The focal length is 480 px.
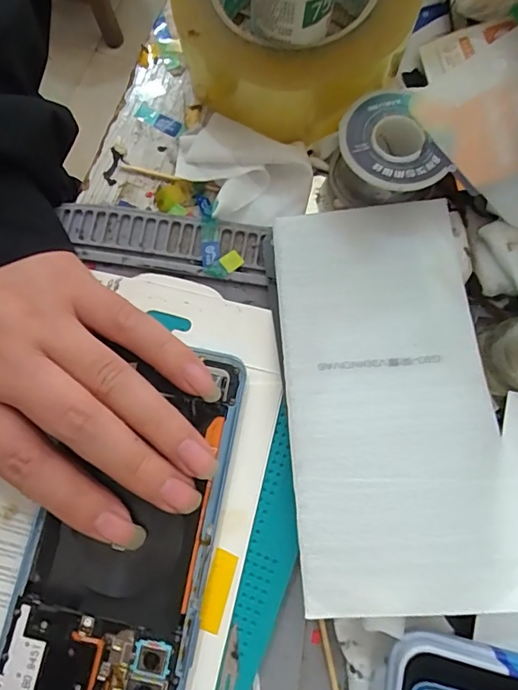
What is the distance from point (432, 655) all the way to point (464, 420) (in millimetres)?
85

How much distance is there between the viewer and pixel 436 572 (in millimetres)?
185

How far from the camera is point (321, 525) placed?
19.5cm

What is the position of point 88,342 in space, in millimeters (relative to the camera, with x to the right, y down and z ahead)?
(-70, -2, 198)

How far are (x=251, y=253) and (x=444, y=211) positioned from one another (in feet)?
0.311

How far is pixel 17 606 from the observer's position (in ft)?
0.656

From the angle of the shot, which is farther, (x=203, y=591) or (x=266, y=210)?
(x=266, y=210)

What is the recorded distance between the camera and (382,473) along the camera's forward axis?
19.7cm

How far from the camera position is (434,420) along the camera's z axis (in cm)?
20.1

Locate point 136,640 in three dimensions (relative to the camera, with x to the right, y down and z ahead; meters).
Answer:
(-0.048, 0.115, 0.199)

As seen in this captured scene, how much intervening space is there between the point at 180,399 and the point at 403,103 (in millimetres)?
174

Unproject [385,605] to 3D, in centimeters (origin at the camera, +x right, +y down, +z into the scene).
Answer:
(4.5, 9.3, 18.4)

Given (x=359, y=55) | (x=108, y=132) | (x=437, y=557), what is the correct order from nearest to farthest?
(x=437, y=557) < (x=359, y=55) < (x=108, y=132)

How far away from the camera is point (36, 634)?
19.7 cm

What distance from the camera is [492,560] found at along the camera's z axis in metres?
0.186

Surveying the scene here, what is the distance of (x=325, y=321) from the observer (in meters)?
0.219

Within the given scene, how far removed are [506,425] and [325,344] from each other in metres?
0.079

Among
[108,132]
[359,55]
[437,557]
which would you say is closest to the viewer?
[437,557]

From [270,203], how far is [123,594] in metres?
0.188

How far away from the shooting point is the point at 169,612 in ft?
0.659

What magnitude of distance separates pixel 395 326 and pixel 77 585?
0.560 feet

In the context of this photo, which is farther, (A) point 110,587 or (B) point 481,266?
(B) point 481,266

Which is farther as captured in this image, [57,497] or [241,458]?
[241,458]
